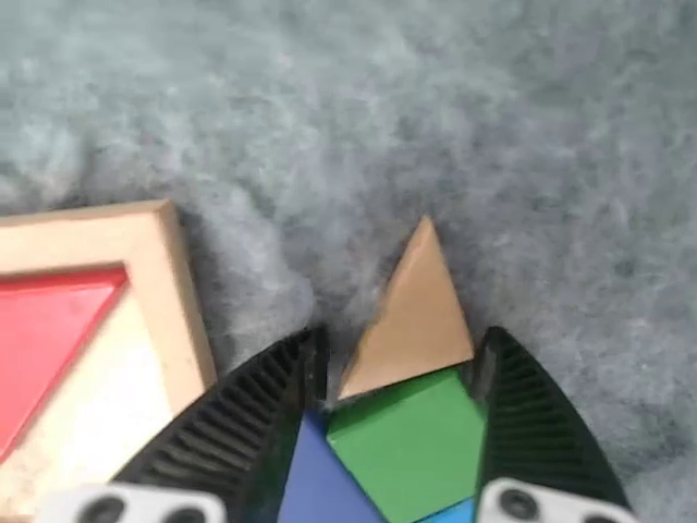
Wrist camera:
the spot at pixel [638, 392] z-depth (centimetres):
12.4
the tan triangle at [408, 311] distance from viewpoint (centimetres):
11.2
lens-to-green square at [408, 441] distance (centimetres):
11.9
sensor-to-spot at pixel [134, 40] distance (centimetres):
9.8
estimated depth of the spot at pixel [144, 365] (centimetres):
12.2
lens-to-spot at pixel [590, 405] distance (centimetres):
12.6
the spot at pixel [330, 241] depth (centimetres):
11.2
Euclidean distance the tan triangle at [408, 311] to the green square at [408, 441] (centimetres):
3.3
